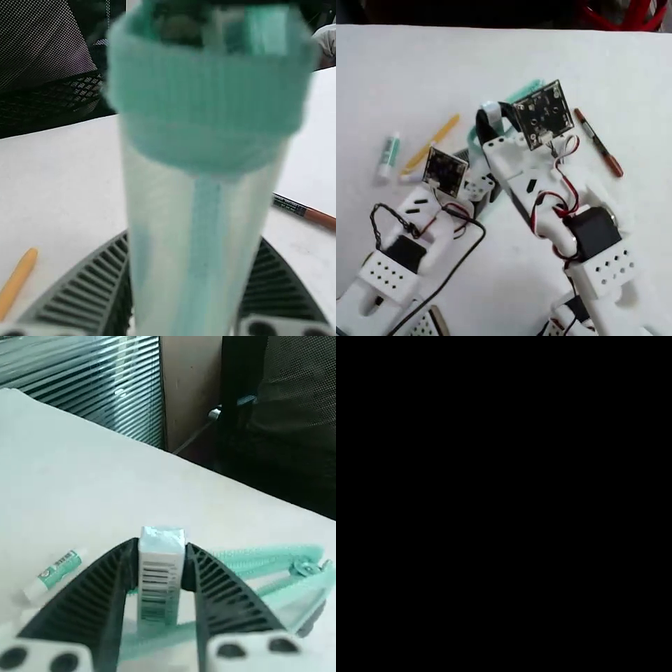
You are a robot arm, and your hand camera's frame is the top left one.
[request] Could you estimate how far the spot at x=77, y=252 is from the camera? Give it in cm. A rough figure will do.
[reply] 28 cm
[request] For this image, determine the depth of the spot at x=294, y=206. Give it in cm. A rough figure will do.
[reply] 33 cm
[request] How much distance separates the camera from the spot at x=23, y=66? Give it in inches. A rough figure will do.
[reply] 26 in
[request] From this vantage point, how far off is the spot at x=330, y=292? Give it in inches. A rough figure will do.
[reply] 10 in
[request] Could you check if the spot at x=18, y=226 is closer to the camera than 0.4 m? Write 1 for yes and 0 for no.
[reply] 1
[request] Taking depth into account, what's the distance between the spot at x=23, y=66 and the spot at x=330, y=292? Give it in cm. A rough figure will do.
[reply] 66 cm
